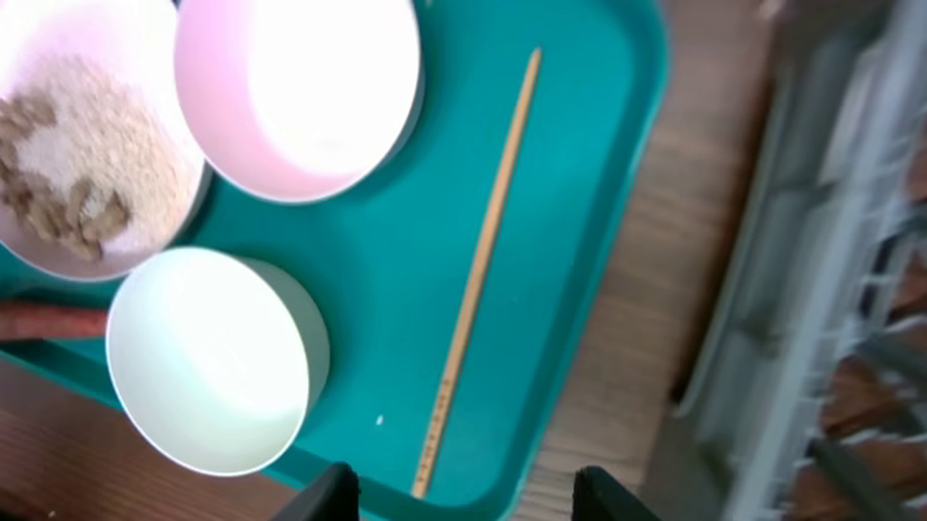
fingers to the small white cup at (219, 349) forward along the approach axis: 0.20 m
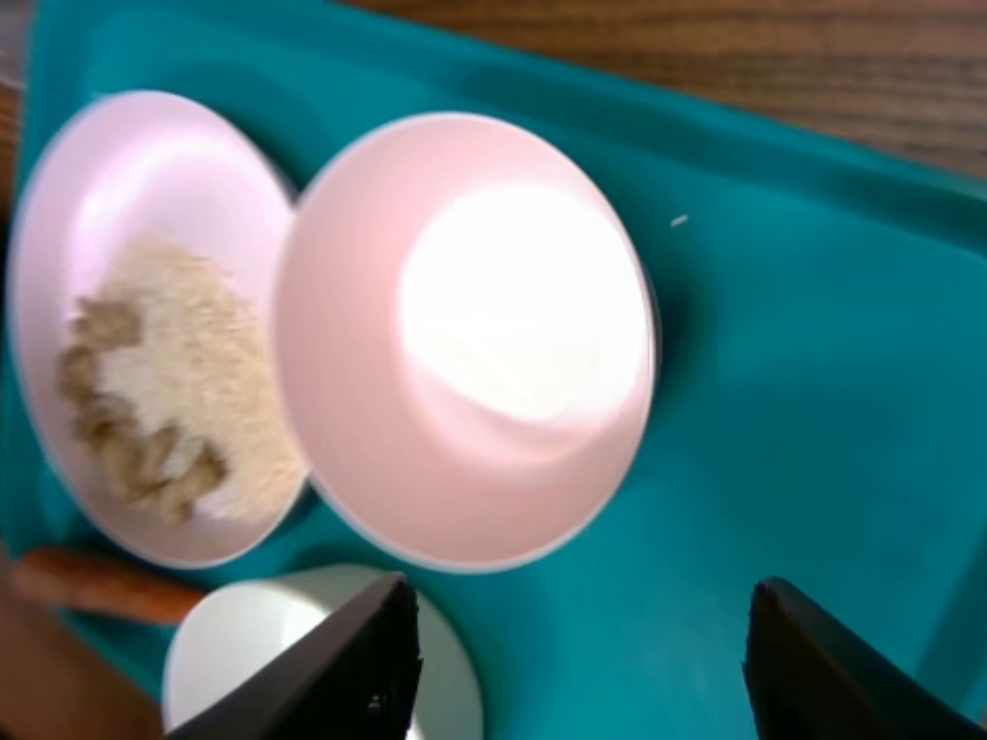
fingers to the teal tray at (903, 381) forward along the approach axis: 0.08 m
